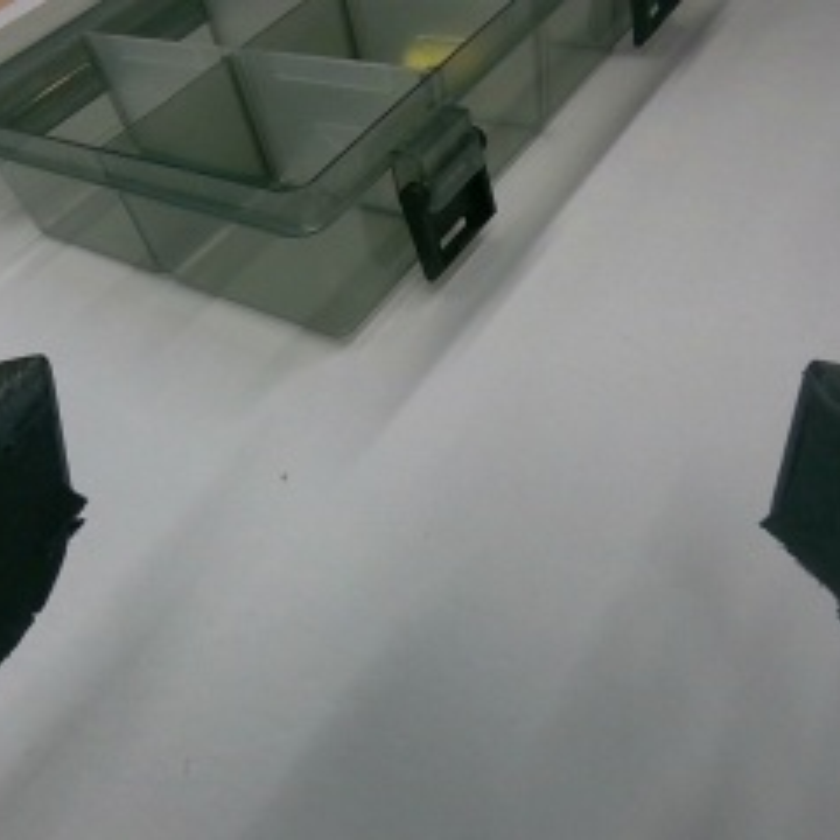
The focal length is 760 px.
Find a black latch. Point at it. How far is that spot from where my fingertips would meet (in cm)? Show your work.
Where the fingertips would meet: pixel (436, 463), depth ≈ 11.2 cm
Black latch: pixel (442, 176), depth ≈ 16.5 cm
Forward = object depth − fingertip depth = 16.5 − 11.2 = 5.3 cm
Right of the fingertips ≈ 0.7 cm
Down from the fingertips ≈ -5.9 cm
Straight-line distance = √(forward² + right² + down²) = √(5.3² + 0.7² + (-5.9)²) = 8.0 cm
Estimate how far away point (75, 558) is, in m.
0.15
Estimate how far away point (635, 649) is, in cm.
11.9
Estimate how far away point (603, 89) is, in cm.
22.6
